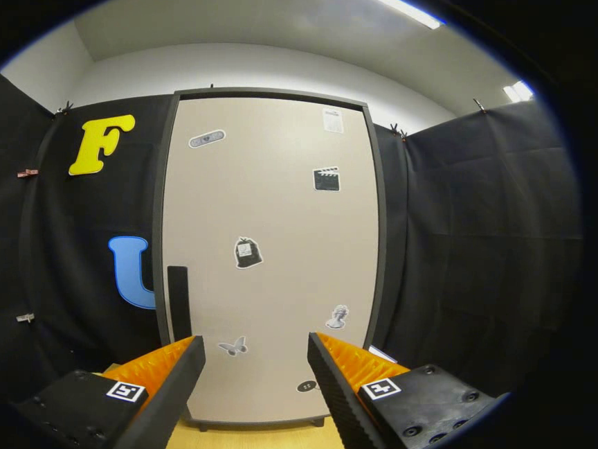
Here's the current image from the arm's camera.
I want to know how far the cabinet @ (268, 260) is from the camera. 0.317 m
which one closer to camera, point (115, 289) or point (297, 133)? point (297, 133)
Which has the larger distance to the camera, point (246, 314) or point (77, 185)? point (77, 185)
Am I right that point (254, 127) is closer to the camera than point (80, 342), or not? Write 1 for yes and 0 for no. 1
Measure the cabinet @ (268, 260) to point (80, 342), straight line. 0.942 m
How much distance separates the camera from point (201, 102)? 0.300 m
